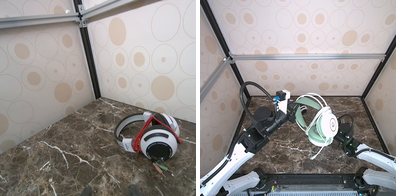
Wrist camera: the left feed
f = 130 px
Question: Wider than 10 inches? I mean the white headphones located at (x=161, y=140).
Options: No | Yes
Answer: No

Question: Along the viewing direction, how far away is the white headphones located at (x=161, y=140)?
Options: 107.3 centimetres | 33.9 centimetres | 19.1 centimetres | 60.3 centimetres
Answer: 33.9 centimetres

